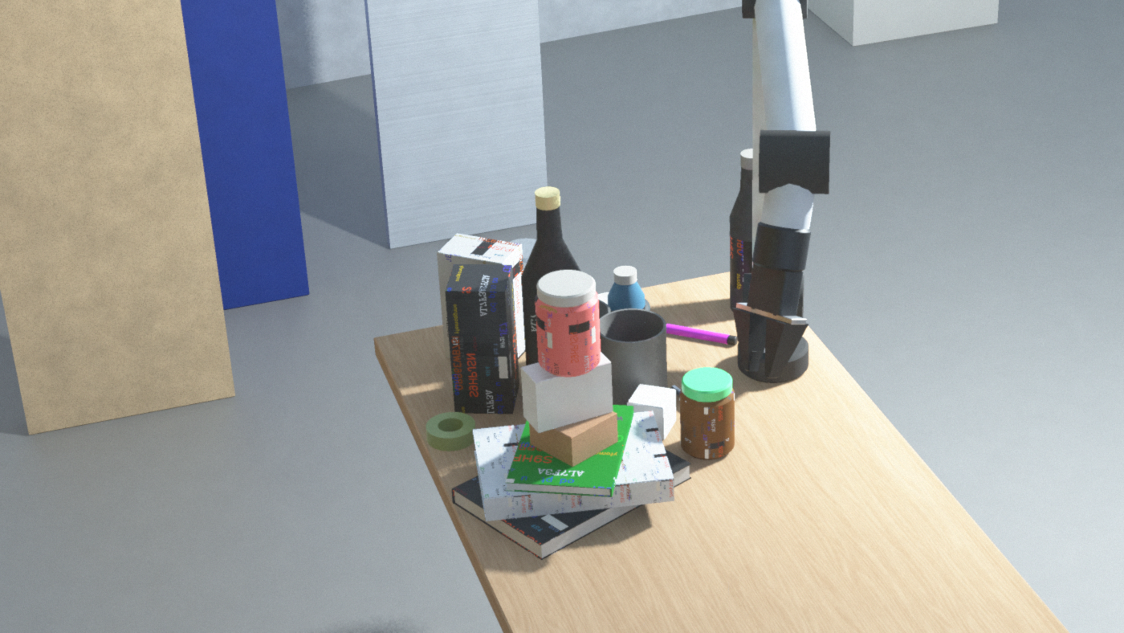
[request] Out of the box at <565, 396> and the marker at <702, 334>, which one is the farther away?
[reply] I think the marker.
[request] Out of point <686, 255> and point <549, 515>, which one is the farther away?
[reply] I think point <686, 255>.
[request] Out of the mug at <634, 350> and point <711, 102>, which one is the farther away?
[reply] I think point <711, 102>.
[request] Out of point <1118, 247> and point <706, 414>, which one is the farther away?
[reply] I think point <1118, 247>.
